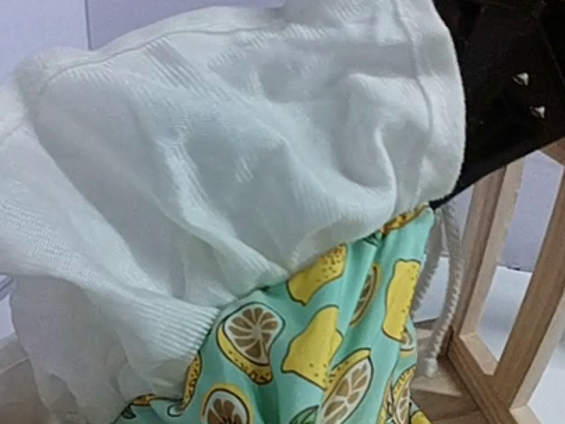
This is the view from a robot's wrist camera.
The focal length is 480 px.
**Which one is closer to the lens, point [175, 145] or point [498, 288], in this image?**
Point [175, 145]

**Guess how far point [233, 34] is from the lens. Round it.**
Approx. 10 centimetres

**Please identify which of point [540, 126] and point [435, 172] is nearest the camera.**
Point [435, 172]

